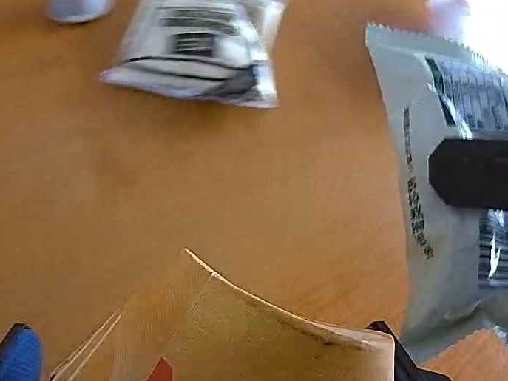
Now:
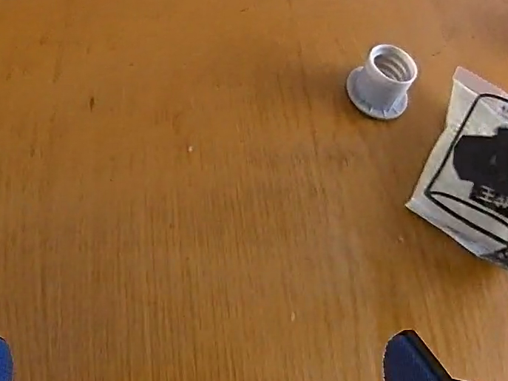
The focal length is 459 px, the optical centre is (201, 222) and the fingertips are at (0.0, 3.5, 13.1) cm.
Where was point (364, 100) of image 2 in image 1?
[61, 12]
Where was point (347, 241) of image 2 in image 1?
[60, 126]
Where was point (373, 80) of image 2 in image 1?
out of view
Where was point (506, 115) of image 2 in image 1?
out of view
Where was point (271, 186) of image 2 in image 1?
out of view
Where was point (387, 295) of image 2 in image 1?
[104, 158]
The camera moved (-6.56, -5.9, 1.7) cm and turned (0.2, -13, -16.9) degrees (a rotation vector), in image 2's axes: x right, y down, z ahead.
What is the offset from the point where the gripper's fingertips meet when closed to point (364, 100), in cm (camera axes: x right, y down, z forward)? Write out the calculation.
Same point in image 1: (61, 12)
Lens distortion: too large to triangulate
Depth by eye ≈ 20.4 cm
Right of the camera ≈ 7.8 cm
Down from the camera ≈ -5.8 cm
From the fingertips = (right, down, depth) − fingertips = (7.8, -5.8, 20.4) − (0.0, 3.5, 13.1) = (7.8, -9.3, 7.3) cm
Between the fingers? no
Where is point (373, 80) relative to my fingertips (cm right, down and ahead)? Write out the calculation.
Same point in image 1: out of view, so can't triangulate
Depth by eye ≈ 19.2 cm
Right of the camera ≈ 7.8 cm
Down from the camera ≈ -6.5 cm
From the fingertips = (right, down, depth) − fingertips = (7.8, -6.5, 19.2) − (0.0, 3.5, 13.1) = (7.8, -10.0, 6.1) cm
Between the fingers? no
